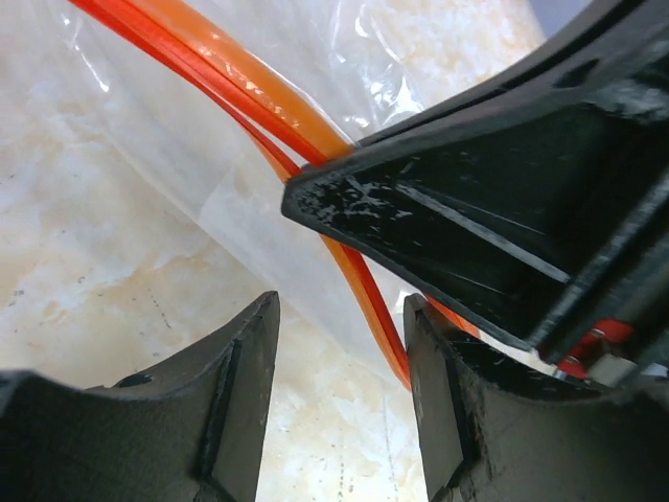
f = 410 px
the surface at 462,162 camera distance: 98 mm
the zipper located at 239,99 distance from the surface at 7,366: 146 mm
the zipper located at 239,99 depth (from camera): 106 mm
estimated depth of the surface at 7,366: 160 mm
